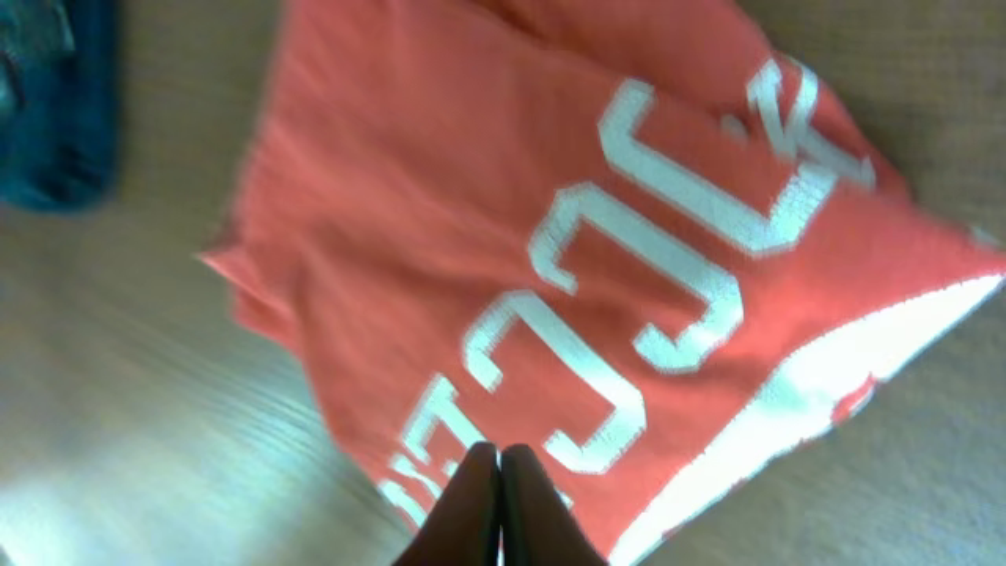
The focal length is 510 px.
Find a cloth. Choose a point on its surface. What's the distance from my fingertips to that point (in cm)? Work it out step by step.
Where the fingertips would meet: pixel (497, 468), depth ~ 9.5 cm
Cloth: pixel (571, 268), depth ~ 12.9 cm
Ahead = object depth - fingertip depth = 12.9 - 9.5 = 3.4 cm
Right of the fingertips ~ 1.9 cm
Down from the fingertips ~ -3.8 cm
Total distance = sqrt(ahead**2 + right**2 + down**2) = sqrt(3.4**2 + 1.9**2 + (-3.8)**2) = 5.4 cm
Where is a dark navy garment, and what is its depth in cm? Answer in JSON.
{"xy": [57, 134], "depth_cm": 31.2}
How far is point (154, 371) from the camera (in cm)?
34.8
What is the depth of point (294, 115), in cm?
17.9
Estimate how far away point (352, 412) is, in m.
0.180
